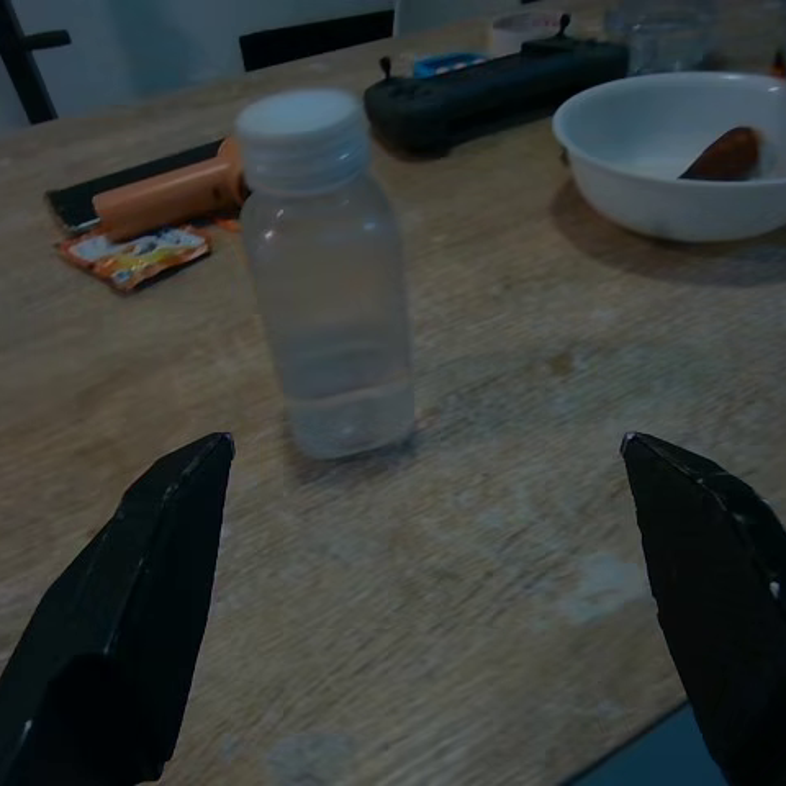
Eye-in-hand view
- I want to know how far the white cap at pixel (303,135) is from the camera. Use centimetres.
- 18 cm
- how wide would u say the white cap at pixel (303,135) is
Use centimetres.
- 4 cm
